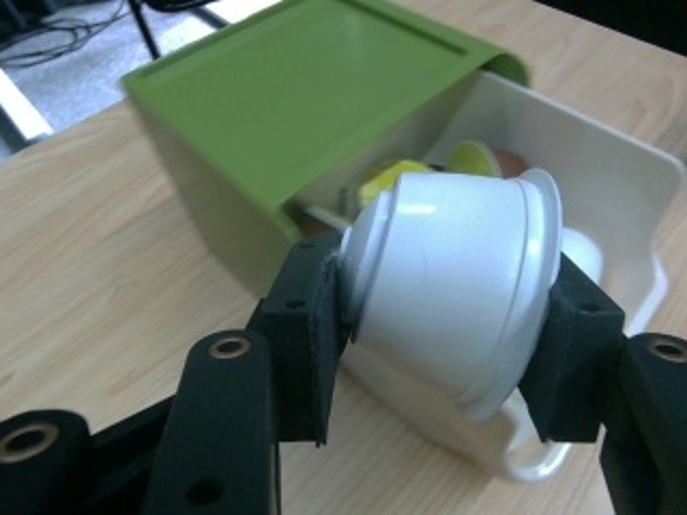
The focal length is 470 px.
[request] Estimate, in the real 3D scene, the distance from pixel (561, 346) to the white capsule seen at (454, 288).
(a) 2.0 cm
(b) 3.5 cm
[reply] a
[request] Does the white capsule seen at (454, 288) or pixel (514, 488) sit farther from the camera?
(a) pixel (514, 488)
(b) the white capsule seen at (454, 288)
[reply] a
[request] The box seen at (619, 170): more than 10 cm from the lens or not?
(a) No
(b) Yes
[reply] b
